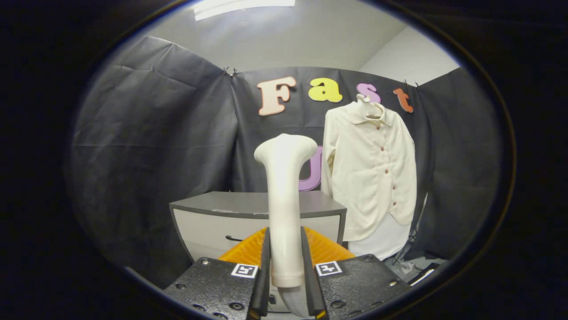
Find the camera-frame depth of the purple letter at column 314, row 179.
87.7 centimetres

